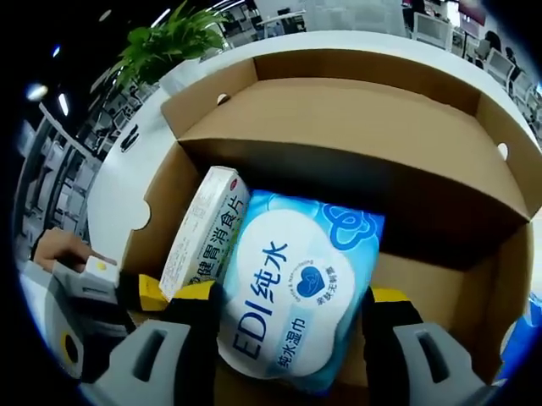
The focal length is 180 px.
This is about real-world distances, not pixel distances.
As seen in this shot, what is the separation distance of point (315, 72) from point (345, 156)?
16.2 cm

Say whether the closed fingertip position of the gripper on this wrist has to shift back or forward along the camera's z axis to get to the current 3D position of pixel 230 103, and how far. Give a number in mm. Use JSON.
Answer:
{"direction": "forward", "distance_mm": 30}

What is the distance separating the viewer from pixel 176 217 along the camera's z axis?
0.476ft

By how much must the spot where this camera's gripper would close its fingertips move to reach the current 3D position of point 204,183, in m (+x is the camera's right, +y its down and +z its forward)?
(-0.075, -0.074, 0.005)

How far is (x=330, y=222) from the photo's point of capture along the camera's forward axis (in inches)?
3.86

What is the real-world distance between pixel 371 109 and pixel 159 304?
8.90 inches

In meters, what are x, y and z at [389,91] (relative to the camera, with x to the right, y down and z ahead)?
(0.105, -0.115, 0.127)

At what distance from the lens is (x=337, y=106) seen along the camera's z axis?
11.1 centimetres

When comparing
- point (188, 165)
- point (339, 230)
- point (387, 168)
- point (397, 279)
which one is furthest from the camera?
point (188, 165)

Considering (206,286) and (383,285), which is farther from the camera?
(383,285)

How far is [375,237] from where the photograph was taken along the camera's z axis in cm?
8.9

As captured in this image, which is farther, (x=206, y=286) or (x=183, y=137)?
(x=183, y=137)

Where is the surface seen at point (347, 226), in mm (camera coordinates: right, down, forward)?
(35, 11, 94)

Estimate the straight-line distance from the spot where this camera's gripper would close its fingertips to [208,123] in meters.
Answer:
0.150

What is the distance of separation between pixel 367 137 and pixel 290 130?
0.043 m

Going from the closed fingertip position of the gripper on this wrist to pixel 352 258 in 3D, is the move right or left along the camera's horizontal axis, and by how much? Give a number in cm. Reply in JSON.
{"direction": "right", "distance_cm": 2.5}

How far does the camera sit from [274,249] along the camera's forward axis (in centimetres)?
9.9

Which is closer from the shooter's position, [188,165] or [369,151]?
[369,151]

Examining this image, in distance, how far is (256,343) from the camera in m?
0.077

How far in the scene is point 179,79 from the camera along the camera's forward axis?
1.170 feet

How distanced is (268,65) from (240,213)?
7.74 inches

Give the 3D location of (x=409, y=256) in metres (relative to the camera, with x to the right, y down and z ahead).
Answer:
(0.109, 0.043, 0.122)

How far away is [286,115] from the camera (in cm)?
11.1

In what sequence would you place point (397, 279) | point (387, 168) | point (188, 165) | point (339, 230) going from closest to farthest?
point (387, 168) → point (339, 230) → point (397, 279) → point (188, 165)

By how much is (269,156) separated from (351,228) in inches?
2.53

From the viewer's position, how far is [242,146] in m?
0.108

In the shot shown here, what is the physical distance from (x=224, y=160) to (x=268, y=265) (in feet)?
0.280
